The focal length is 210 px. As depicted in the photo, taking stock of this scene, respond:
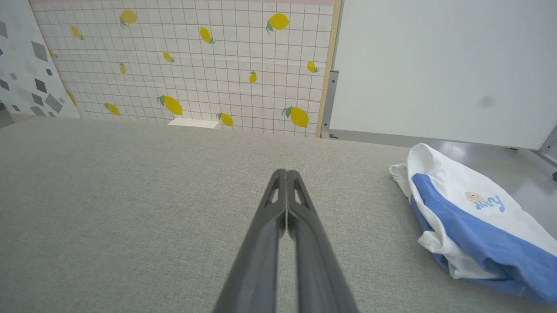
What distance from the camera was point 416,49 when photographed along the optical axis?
0.89 m

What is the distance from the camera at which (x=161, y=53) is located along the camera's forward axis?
88.4 cm

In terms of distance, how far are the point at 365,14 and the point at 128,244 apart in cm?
104.3

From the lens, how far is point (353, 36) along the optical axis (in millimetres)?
896

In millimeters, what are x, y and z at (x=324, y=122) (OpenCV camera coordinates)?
(233, -171, 1095)

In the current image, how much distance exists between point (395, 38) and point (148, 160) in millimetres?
1008

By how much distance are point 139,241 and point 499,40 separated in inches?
52.38

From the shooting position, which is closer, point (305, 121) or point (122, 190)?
point (122, 190)

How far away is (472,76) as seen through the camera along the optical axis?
2.986 feet

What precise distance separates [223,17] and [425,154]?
813 millimetres

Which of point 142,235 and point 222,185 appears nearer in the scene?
point 142,235

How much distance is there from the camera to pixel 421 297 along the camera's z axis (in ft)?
0.64

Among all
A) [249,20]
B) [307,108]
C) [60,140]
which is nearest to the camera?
[60,140]

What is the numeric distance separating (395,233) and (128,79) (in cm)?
118.9

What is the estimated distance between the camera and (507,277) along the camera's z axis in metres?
0.18

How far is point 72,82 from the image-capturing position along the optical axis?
102.2 cm

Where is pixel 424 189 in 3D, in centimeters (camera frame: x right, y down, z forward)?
(18.3, 4.1, 26.8)

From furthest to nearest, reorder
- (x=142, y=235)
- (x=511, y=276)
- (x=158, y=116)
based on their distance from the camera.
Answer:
(x=158, y=116) → (x=142, y=235) → (x=511, y=276)

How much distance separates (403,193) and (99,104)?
137.5 cm

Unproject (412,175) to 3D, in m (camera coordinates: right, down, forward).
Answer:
(0.184, 0.027, 0.293)

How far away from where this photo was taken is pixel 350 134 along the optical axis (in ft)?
3.94

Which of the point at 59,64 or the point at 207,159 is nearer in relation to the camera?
the point at 207,159

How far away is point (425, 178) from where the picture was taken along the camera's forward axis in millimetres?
278
